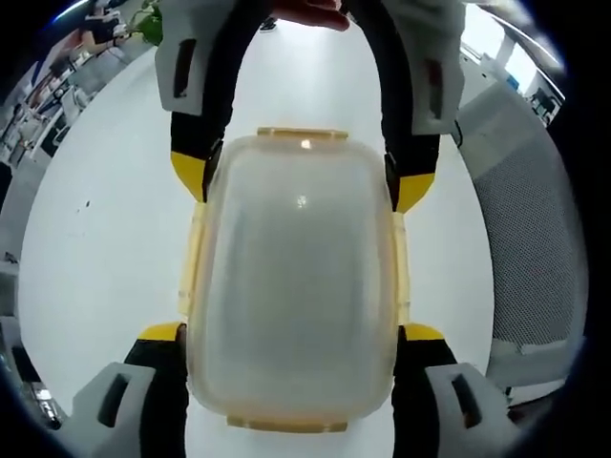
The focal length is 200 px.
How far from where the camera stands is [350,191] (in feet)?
0.542

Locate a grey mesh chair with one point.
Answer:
(535, 239)

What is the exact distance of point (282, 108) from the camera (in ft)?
0.782

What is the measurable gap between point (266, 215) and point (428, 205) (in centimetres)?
17.3

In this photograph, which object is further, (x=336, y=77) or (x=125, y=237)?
(x=336, y=77)

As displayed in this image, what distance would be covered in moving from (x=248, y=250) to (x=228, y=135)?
0.517ft

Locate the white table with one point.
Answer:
[86,239]

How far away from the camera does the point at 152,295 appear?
15.3 cm

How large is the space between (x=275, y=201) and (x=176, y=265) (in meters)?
0.113

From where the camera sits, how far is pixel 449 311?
15.1 cm

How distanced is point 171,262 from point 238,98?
0.815 feet

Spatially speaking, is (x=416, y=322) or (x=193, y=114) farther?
(x=416, y=322)

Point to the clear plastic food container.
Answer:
(291, 286)

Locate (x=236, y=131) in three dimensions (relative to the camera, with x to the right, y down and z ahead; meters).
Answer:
(-0.079, -0.124, 0.222)

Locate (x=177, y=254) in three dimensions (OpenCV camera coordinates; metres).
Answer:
(-0.118, 0.022, 0.168)

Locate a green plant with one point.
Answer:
[148,21]

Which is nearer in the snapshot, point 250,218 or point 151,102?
point 250,218

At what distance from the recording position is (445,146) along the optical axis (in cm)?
23.1

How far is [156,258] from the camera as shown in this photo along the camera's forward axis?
0.545 ft

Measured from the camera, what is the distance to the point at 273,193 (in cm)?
16.1

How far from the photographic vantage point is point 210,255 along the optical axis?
0.141 metres
